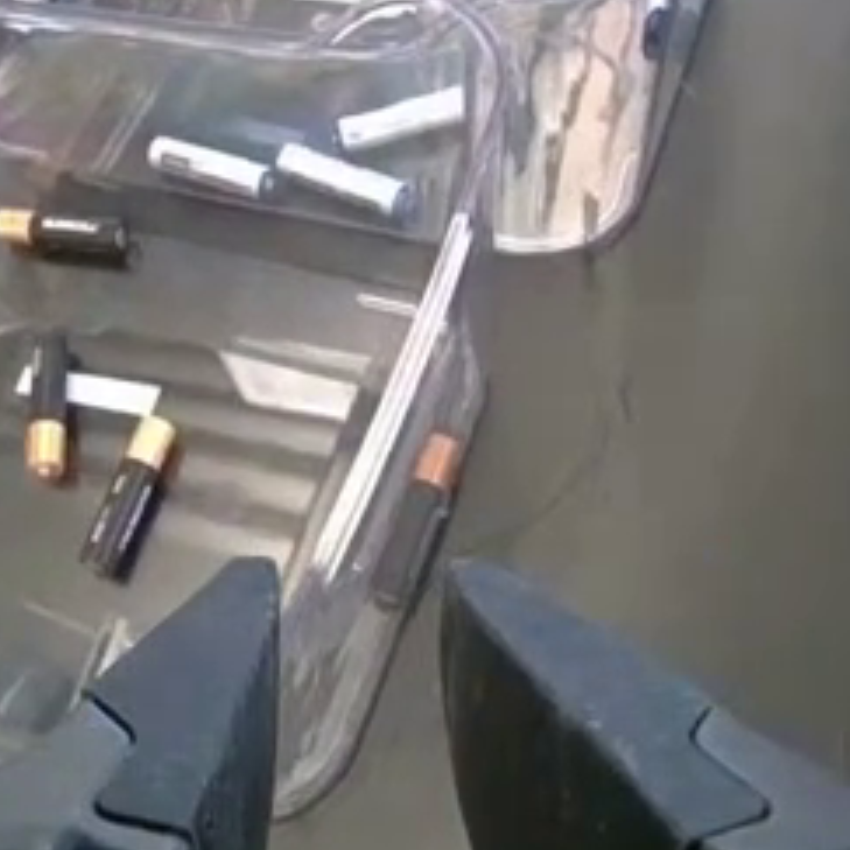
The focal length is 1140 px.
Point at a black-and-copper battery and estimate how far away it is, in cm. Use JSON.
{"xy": [127, 501], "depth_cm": 30.3}
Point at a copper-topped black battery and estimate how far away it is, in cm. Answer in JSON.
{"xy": [57, 236], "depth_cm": 35.0}
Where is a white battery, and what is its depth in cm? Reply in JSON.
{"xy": [431, 113], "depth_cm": 34.0}
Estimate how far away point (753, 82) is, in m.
0.325
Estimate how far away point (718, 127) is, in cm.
32.2
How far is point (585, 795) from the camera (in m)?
0.071
